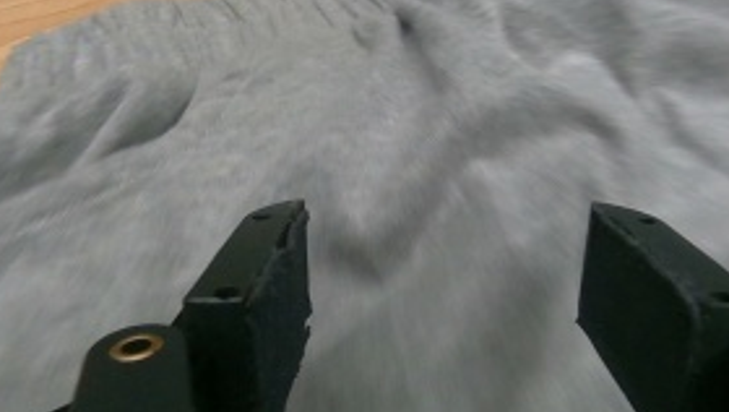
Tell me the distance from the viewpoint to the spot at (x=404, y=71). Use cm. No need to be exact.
18
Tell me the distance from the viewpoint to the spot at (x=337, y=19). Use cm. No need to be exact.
20
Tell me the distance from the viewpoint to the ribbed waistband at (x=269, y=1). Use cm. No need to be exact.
20
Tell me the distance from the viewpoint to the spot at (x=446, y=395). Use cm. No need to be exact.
12
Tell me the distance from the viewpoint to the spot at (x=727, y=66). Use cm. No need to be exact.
17
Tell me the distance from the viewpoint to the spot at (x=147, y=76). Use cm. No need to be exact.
18
